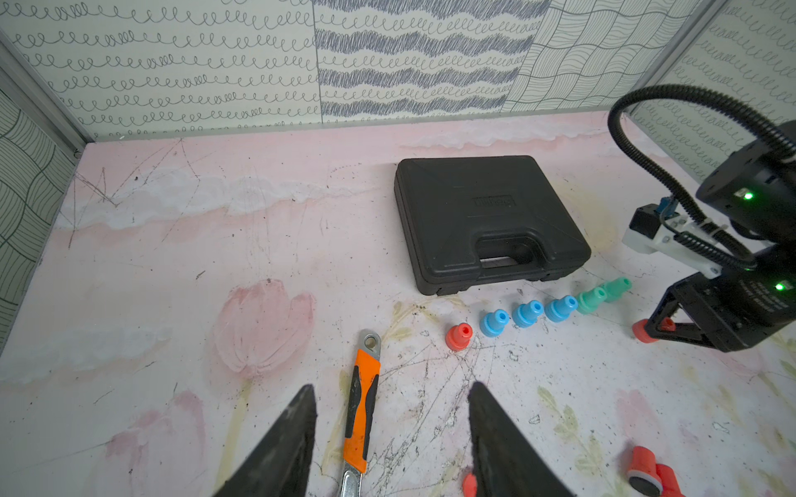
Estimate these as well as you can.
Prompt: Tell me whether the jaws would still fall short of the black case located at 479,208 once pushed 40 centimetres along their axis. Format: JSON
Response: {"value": false}

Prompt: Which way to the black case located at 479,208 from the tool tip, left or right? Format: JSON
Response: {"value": "right"}

